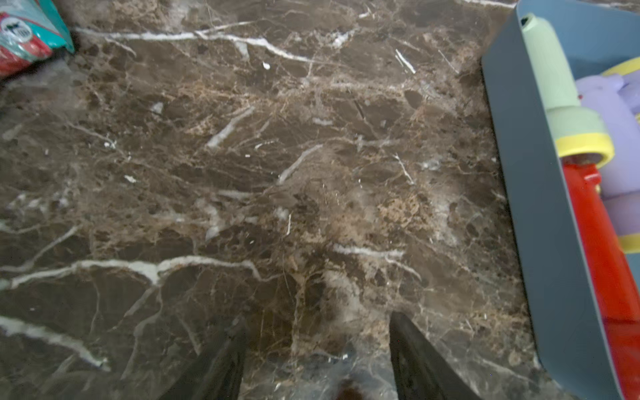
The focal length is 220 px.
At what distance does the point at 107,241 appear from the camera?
13.1 cm

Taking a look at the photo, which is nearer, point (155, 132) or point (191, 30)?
point (155, 132)

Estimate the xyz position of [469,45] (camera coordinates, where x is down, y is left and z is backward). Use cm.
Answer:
(-13.6, -14.4, -21.1)

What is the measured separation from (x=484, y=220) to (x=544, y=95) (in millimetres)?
92

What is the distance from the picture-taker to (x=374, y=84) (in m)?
0.18

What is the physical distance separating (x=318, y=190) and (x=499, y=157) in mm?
152

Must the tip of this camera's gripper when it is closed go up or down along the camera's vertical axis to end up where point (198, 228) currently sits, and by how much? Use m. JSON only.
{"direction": "up", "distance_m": 0.034}

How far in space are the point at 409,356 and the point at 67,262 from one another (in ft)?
0.59

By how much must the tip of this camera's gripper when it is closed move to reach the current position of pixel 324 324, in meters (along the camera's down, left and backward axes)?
(0.019, -0.004, -0.039)

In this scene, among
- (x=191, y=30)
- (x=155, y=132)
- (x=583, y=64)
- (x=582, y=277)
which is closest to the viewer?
(x=582, y=277)

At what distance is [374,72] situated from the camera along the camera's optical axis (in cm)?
18.8

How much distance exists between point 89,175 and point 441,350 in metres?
0.24

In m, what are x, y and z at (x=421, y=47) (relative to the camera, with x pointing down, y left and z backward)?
(-0.129, -0.094, -0.202)

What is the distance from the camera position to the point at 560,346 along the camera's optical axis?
0.420 feet

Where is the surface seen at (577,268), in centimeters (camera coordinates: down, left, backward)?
(3.5, -14.1, -12.1)

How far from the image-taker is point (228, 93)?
6.52 inches

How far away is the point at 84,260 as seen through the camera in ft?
0.42

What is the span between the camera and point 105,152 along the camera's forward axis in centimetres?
14.4

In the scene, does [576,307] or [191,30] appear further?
[191,30]

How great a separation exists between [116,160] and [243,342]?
0.14 meters

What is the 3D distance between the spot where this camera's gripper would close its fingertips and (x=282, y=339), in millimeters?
47

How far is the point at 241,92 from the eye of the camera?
6.58 inches

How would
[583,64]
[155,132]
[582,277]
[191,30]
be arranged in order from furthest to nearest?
[583,64]
[191,30]
[155,132]
[582,277]

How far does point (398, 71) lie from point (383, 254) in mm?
146

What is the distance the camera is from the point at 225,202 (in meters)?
0.14

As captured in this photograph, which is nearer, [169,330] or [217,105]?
[169,330]

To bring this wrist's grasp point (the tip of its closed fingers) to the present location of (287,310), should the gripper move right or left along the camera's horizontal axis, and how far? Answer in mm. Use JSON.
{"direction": "left", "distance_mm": 18}
